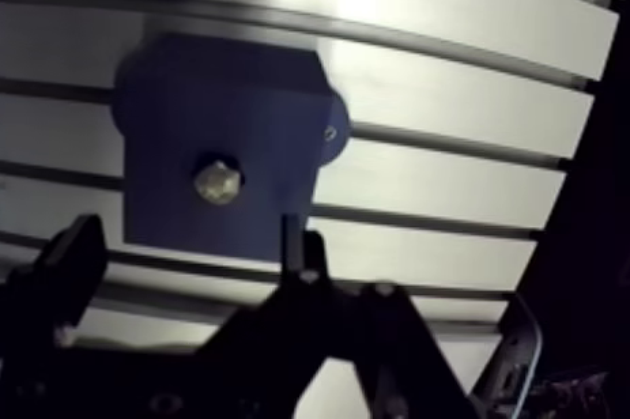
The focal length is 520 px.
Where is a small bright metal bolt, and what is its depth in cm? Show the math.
Position in the image: (217, 181)
Edge pixels: (200, 172), (237, 194)
Apparent span = √((237 − 200)² + (194 − 172)²) = 43 px
Physical span ≈ 1.6 cm
Depth = focal length × physical span ÷ apparent span = 520 × 1.6 ÷ 43 = 19.3 cm
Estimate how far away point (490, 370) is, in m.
0.35
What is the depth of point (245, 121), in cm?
18.8
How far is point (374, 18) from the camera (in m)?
0.24
